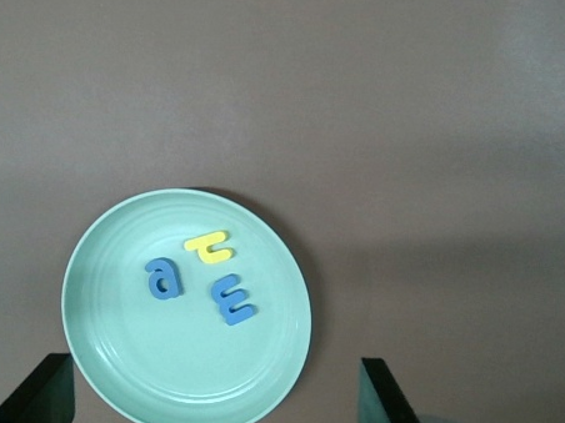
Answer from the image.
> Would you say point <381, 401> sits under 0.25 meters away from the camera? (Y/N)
Y
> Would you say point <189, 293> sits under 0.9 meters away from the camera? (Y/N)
Y
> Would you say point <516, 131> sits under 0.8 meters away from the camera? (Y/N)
Y
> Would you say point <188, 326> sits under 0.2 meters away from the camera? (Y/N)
N
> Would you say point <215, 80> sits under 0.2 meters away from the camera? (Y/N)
N
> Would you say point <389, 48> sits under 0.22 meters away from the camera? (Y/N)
N
